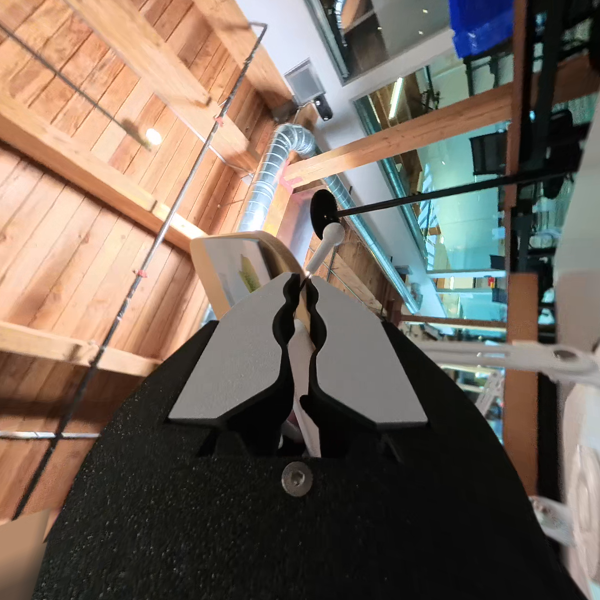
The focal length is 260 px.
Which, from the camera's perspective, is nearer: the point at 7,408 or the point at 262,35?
the point at 7,408

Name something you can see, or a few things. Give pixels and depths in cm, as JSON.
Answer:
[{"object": "booklet", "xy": [234, 266], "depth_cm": 22.0}, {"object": "metal duct", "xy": [275, 168], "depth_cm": 264.1}]

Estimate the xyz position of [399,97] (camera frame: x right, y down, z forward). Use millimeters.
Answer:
(1493, -2998, 3879)

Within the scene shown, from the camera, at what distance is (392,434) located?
6.1cm

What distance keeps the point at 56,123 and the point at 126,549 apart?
2.974m

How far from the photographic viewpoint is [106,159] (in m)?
2.221

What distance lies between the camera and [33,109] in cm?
187.7

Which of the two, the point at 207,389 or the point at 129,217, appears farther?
the point at 129,217

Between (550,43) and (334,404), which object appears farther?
(550,43)

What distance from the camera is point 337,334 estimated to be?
8.9cm

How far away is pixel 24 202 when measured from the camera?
1.862m

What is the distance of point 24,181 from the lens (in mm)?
1859

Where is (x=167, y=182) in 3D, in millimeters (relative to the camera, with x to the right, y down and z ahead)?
(-1315, -1175, 2621)

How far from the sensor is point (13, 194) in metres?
1.819

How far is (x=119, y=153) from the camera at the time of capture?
2295mm

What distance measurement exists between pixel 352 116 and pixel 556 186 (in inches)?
98.73

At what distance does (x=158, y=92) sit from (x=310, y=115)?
182.5cm

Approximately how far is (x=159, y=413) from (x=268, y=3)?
13.333ft
